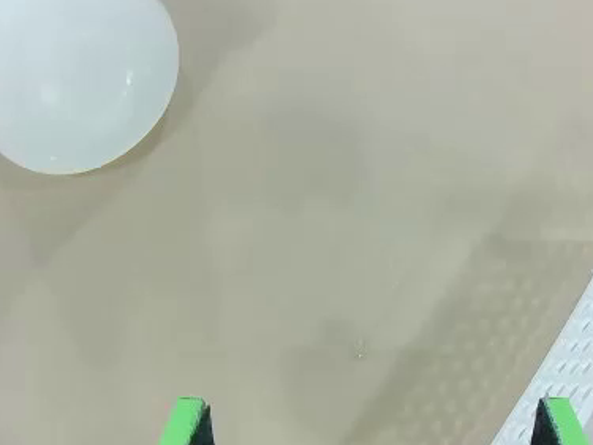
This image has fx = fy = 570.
Operator: If you stretched a string from pixel column 404, row 303 straight to pixel column 19, row 103, how long would it be?
Robot: 19.2 centimetres
Operator: What distance separates pixel column 214, row 121 from the camera?
Robot: 27.5 centimetres
Operator: From where this photo was taken, how far away is pixel column 404, row 303?
Robot: 26.7 centimetres
Operator: is pixel column 60, row 374 behind pixel column 19, row 103 depth-wise
Return a boolean.
Robot: true
Operator: What's the depth to pixel column 146, row 436?
Robot: 24.7 centimetres
Operator: Depth estimate for pixel column 405, row 255, please.
Robot: 27.1 centimetres
